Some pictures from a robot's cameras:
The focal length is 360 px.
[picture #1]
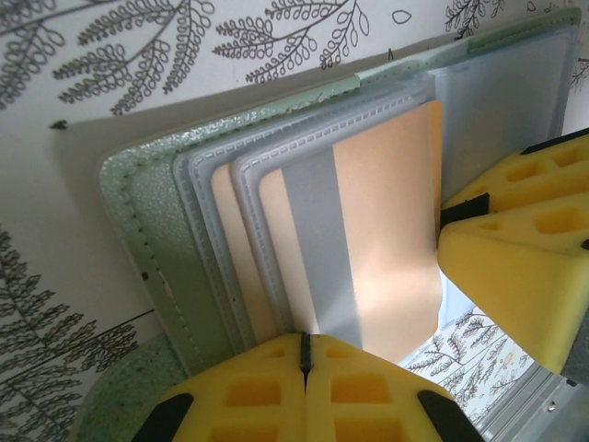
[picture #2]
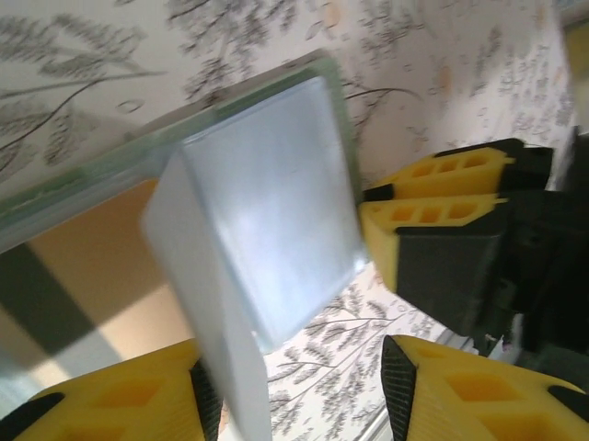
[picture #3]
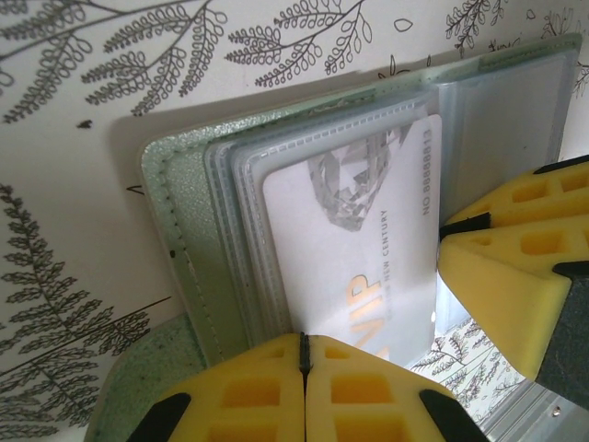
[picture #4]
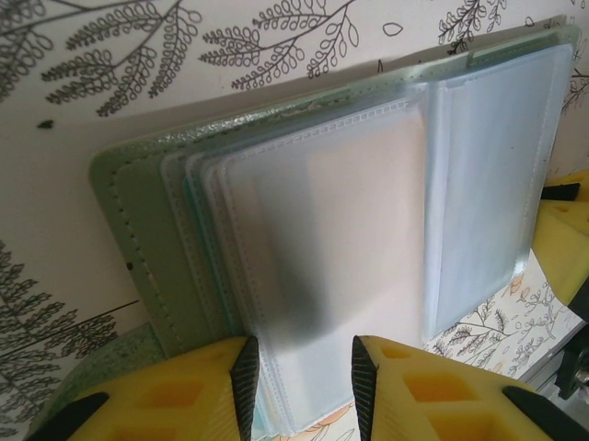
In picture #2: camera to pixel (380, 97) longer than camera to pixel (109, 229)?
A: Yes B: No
A
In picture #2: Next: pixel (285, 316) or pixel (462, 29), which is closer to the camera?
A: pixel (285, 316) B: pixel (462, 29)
A
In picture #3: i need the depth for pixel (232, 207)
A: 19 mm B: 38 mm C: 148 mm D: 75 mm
D
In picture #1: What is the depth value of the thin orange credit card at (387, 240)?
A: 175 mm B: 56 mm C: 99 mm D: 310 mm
C
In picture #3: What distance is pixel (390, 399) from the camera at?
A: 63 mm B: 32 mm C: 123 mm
A
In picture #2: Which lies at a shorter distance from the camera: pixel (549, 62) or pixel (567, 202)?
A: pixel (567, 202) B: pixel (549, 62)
A
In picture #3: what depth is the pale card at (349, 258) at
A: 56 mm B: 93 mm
B
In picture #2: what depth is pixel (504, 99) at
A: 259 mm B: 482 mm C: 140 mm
A
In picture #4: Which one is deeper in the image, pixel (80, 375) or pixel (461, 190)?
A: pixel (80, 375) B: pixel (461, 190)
B
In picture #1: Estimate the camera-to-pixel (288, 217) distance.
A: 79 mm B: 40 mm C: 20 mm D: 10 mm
A
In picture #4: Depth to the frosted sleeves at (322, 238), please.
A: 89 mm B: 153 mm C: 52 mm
A
